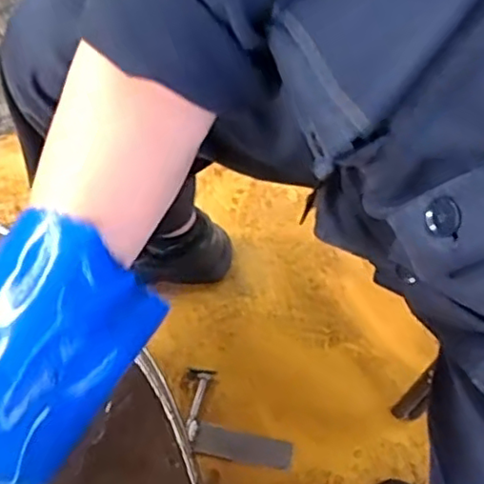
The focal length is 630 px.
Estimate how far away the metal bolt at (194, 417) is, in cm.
79.8
